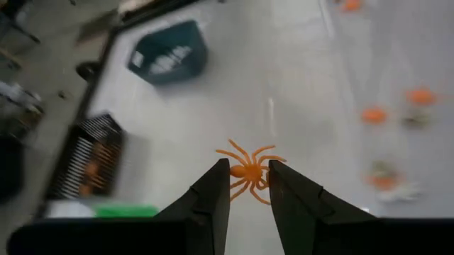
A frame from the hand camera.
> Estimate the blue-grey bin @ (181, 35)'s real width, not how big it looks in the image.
That'd be about 15.6 centimeters.
